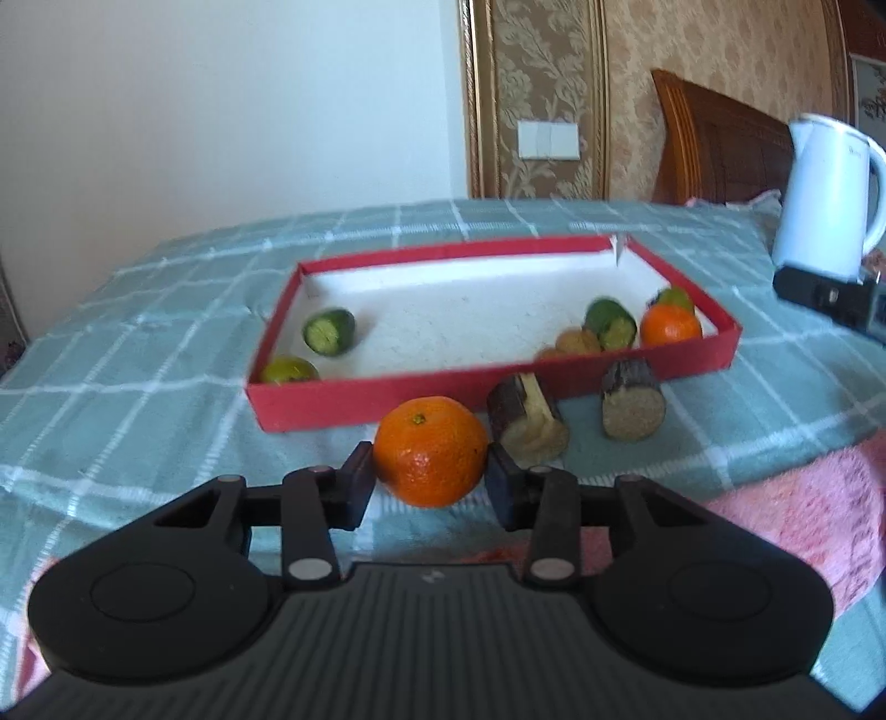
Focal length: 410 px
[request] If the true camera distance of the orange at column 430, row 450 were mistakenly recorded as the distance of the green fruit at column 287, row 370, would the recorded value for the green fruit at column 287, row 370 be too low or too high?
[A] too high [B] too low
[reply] B
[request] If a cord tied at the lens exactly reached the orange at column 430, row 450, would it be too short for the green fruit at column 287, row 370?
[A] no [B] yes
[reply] B
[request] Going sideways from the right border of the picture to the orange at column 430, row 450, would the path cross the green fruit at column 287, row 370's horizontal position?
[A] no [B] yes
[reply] A
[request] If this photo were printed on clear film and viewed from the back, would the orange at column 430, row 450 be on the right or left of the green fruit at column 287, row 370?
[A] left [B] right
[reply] A
